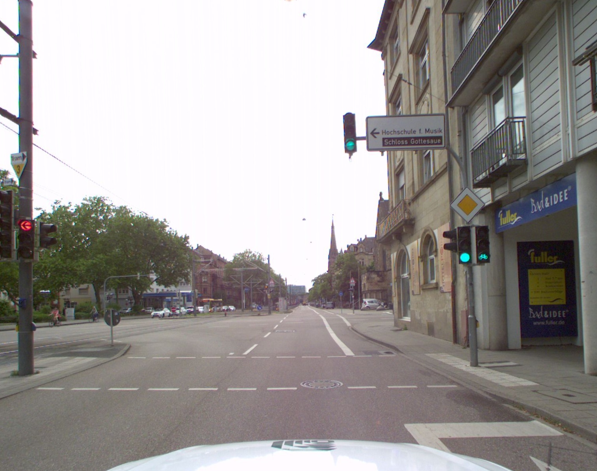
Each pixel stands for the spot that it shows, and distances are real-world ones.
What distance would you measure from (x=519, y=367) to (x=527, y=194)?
13.2ft

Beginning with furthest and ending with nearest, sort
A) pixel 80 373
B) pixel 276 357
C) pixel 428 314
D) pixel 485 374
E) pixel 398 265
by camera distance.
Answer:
pixel 398 265, pixel 428 314, pixel 276 357, pixel 80 373, pixel 485 374

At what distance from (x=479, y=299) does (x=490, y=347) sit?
4.41 feet

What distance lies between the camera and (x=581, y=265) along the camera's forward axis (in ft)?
23.1

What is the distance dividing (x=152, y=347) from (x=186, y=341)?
2110 mm

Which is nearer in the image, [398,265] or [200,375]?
[200,375]

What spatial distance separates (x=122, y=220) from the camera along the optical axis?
67.7 metres

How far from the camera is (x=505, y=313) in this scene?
10.3m

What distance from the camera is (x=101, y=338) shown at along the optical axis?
1661 cm

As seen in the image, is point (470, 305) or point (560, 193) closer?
point (560, 193)

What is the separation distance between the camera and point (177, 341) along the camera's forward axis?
14.8 metres

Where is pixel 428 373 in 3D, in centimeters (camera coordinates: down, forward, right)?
(275, 744, 263)

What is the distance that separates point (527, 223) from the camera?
1090 cm

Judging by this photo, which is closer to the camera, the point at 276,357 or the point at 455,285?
the point at 276,357

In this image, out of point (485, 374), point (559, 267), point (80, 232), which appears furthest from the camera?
point (80, 232)

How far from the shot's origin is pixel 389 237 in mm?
19603

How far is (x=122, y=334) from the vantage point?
19.1 m

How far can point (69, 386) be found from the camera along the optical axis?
6.58m

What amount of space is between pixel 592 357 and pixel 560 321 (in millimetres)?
4293

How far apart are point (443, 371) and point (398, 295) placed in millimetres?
11837

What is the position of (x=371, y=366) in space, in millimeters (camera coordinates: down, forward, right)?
(2946, 8407, 1672)

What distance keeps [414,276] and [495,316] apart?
5.91 m

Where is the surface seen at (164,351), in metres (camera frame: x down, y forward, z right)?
(3.59, 11.57, -4.20)
